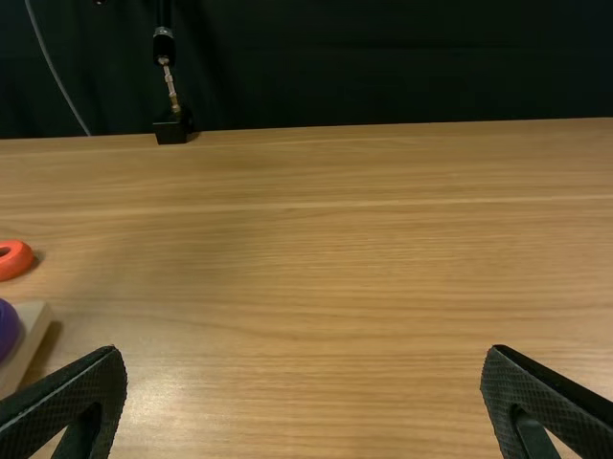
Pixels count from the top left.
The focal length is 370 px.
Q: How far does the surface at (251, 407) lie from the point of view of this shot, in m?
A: 0.235m.
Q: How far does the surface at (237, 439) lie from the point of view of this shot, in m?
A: 0.220m.
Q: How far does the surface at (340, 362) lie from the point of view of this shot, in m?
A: 0.257m.
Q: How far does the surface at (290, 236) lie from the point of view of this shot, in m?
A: 0.375m.
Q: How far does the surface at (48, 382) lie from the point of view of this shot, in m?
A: 0.072m.
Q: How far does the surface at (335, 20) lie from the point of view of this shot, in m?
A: 0.609m.
